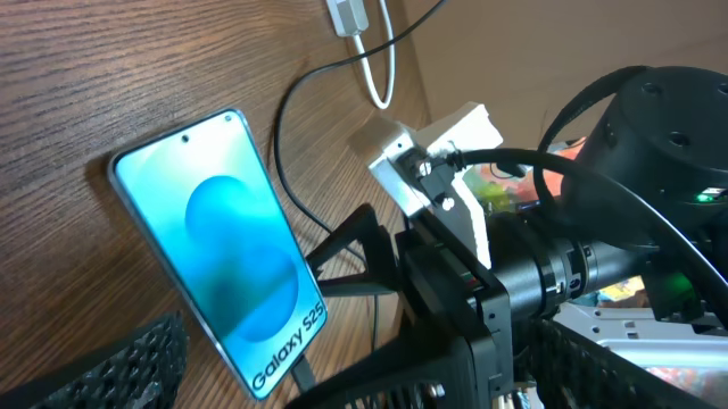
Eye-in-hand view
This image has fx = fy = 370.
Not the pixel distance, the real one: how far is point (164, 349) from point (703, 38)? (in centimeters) Estimated: 93.1cm.
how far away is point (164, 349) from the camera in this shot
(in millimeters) The depth is 86mm.
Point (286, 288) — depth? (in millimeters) 213mm or so.
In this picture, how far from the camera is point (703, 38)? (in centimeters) I'd say 65.6cm.
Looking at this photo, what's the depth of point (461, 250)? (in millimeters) Close to 168mm.
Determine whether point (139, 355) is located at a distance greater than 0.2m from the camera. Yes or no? No.
